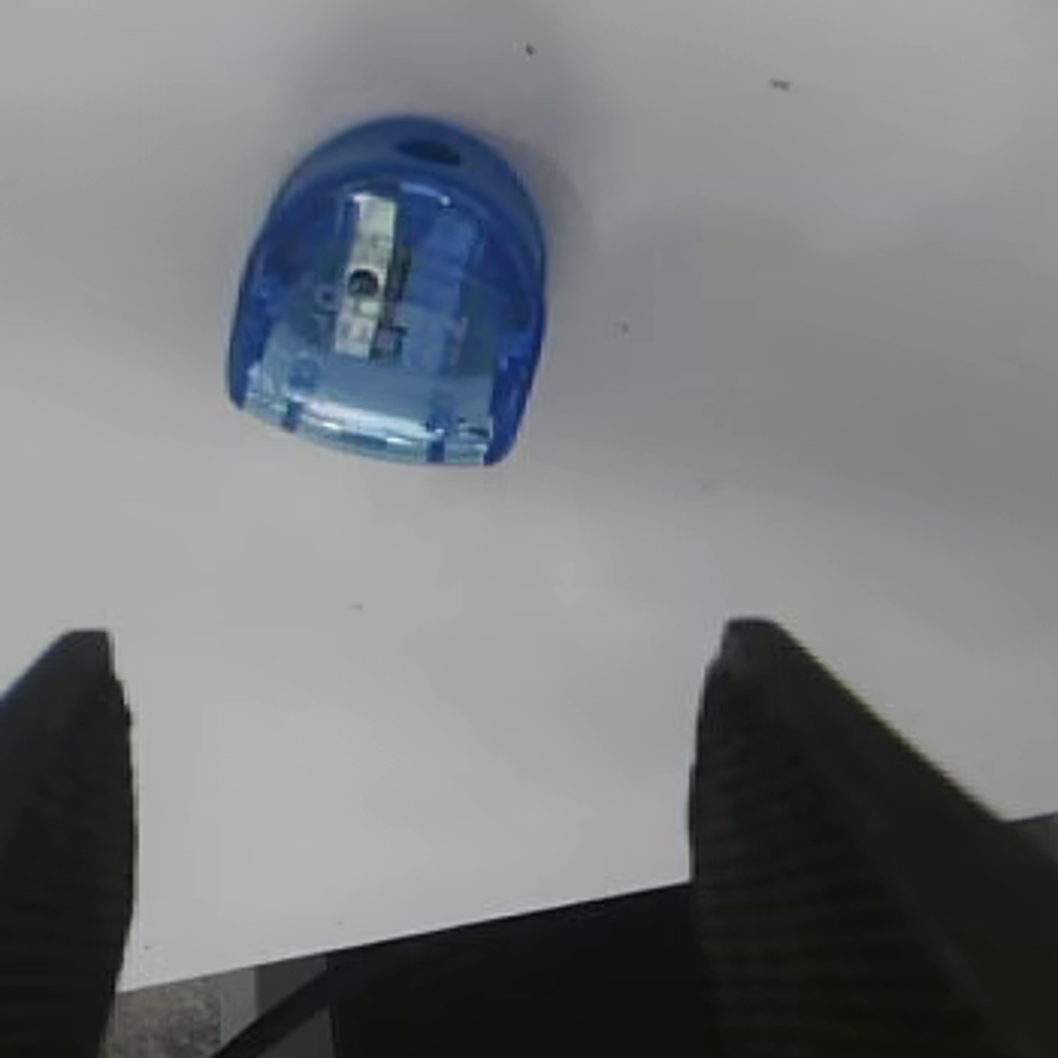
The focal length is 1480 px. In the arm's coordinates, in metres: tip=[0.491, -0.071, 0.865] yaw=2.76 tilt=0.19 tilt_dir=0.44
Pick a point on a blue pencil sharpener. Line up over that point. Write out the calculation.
Blue pencil sharpener: at (388, 337)
Where the gripper would land: (457, 324)
Error right in the image ≈ -0.008 m
Error up in the image ≈ -0.002 m
Image right, in the arm's axes = (cos(yaw), sin(yaw)) = (cos(2.76), sin(2.76)) = (-0.928, 0.372)
Image up, in the arm's axes = (-sin(yaw), cos(yaw)) = (-0.372, -0.928)
Move = error right × image right + error up × image up = -0.008 × (-0.928, 0.372) + (-0.002) × (-0.372, -0.928) = (0.008, -0.001) m
Target = tip + move = (0.491, -0.071) + (0.008, -0.001) = (0.499, -0.072) m
Distance to move = √(0.008² + (-0.001)²) = 0.008 m
Lined up before moving (within 0.02 m)? 0.008 < 0.02, so yes
